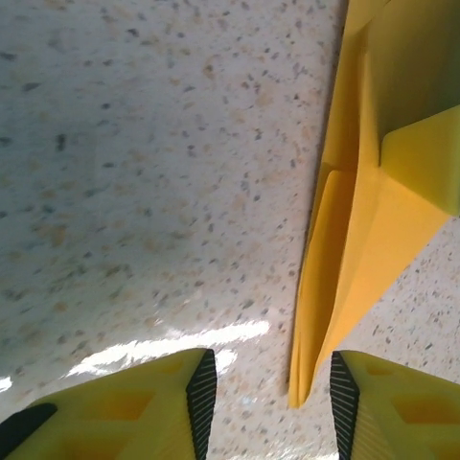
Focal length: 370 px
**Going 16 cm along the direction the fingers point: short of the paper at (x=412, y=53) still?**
No

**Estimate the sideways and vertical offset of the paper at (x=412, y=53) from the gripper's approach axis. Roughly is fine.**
Right by 0.06 m and up by 0.07 m

